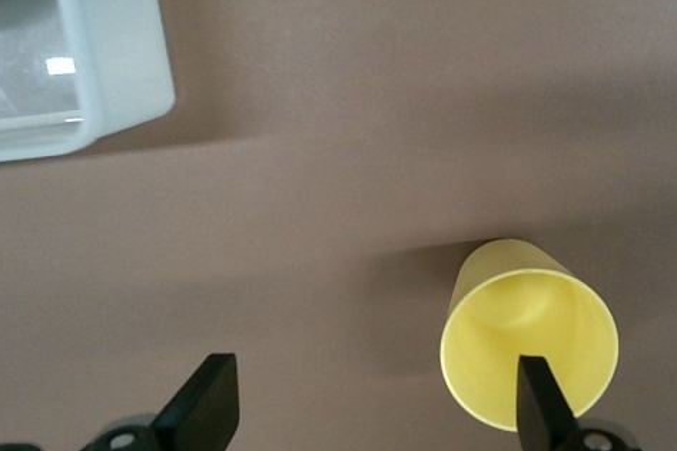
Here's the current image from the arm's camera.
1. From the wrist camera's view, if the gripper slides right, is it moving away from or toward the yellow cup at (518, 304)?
toward
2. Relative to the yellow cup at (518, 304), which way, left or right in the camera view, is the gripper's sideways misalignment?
left
